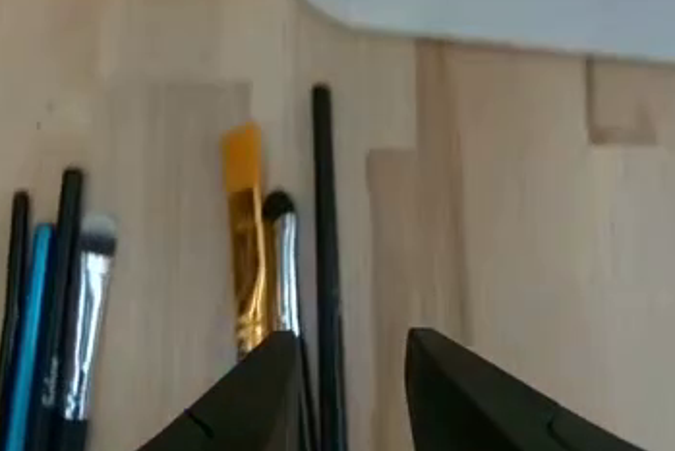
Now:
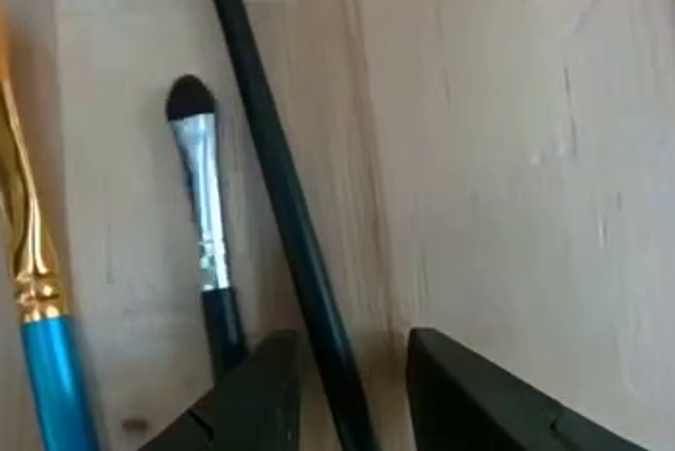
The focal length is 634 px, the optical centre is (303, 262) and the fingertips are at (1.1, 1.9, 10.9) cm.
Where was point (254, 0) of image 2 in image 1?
[380, 146]
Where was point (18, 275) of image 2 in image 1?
[241, 316]
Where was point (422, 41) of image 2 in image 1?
[504, 183]
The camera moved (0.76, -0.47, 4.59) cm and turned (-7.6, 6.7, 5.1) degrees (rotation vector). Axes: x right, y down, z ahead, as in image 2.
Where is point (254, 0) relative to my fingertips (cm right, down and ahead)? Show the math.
In image 1: (380, 146)
Lens distortion: small
With the camera's turn undone = (380, 146) rotated by (7.6, -6.7, -5.1) degrees = (292, 54)
Parallax in y = 54 − 0 = 54 px
Pixels from centre = 54 − 262 = -208 px
Depth = (focal length × move down − pixels from centre × move ahead) / parallax = (634 × (-0.47) − (-208) × 4.59) / 54 = (-297.98 − (-954.72)) / 54 = 656.74 / 54 = 12.2 cm
Right of the camera = (x − centre x) × depth / focal length = (254 − 303) × 12.2 / 634 = -0.9 cm
Down from the camera = (y − centre y) × depth / focal length = (0 − 262) × 12.2 / 634 = -5.0 cm
Offset = (right, down, depth) − fingertips = (-0.9, -5.0, 12.2) − (1.1, 1.9, 10.9) = (-2.0, -6.9, 1.3) cm
Would the fingertips close on that exact spot? no
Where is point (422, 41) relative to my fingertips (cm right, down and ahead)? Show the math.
In image 1: (504, 183)
Lens distortion: small
With the camera's turn undone = (504, 183) rotated by (7.6, -6.7, -5.1) degrees = (418, 85)
Parallax in y = 85 − 41 = 44 px
Pixels from centre = 85 − 262 = -177 px
Depth = (focal length × move down − pixels from centre × move ahead) / parallax = (634 × (-0.47) − (-177) × 4.59) / 44 = (-297.98 − (-812.43)) / 44 = 514.45 / 44 = 11.7 cm
Right of the camera = (x − centre x) × depth / focal length = (422 − 303) × 11.7 / 634 = 2.2 cm
Down from the camera = (y − centre y) × depth / focal length = (41 − 262) × 11.7 / 634 = -4.1 cm
Offset = (right, down, depth) − fingertips = (2.2, -4.1, 11.7) − (1.1, 1.9, 10.9) = (1.1, -6.0, 0.8) cm
Would the fingertips close on that exact spot? no
